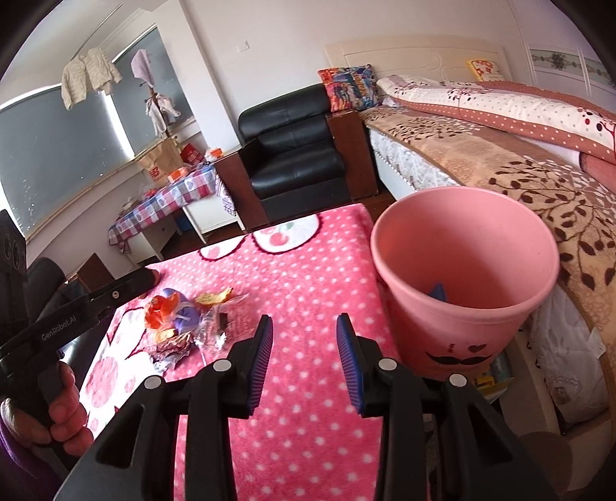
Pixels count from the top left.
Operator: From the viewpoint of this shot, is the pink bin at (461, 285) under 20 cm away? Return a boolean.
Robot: False
